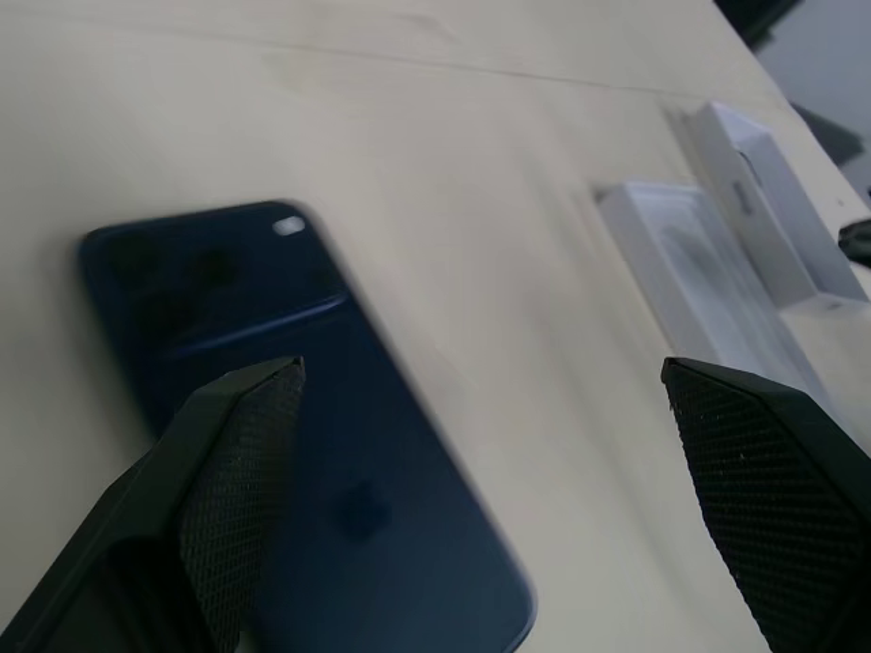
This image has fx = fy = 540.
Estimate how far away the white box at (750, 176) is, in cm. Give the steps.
Physical size ≈ 18.6 cm
Endpoints: (709, 103), (827, 310)
Size in the image = √((827 − 709)² + (310 − 103)²) = 238 px
Depth = focal length × physical size / size in the image = 540 × 18.6 / 238 = 42.2 cm
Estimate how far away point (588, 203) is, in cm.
30.8
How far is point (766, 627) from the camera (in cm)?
7.0
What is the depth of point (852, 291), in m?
0.40
